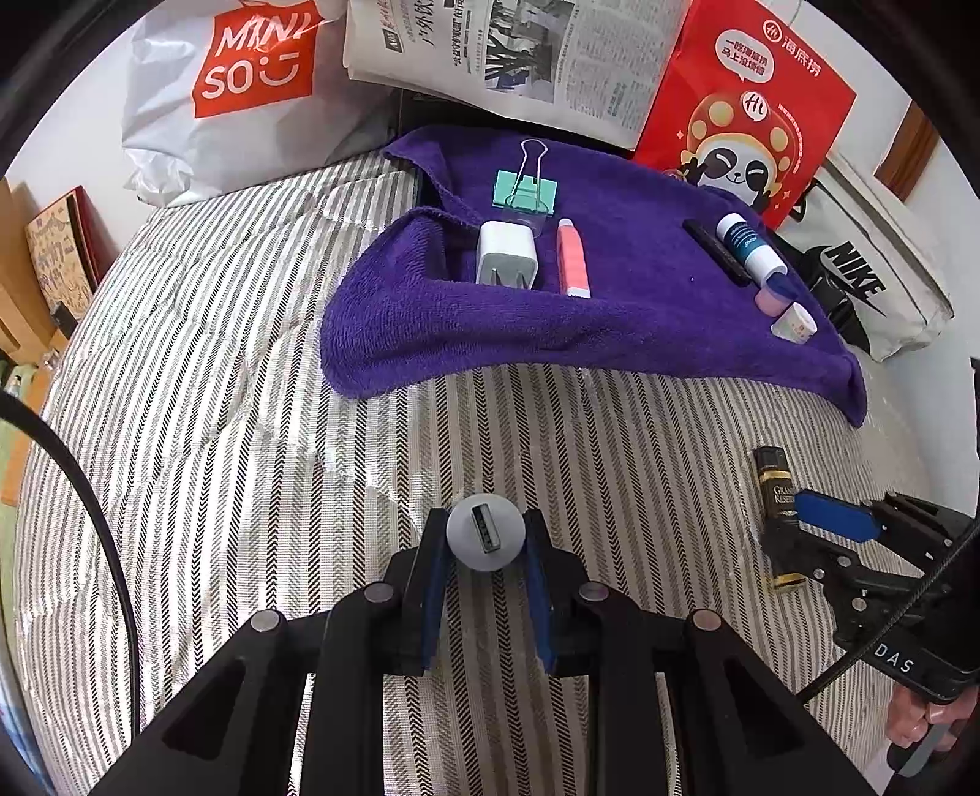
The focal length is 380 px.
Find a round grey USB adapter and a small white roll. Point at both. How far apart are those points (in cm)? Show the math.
Round grey USB adapter: at (485, 531), depth ≈ 10.3 cm
Small white roll: at (794, 320), depth ≈ 20.1 cm
Gap across the image ≈ 25.5 cm
Depth gap = 20.1 - 10.3 = 9.8 cm
Straight-line distance = sqrt(gap across the image^2 + depth gap^2) = sqrt(25.5^2 + 9.8^2) = 27.3 cm
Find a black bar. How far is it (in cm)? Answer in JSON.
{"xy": [717, 251], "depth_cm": 24.8}
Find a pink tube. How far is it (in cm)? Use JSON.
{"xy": [573, 258], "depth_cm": 18.2}
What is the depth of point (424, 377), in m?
0.153
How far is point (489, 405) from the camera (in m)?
0.153
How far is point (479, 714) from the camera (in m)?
0.097
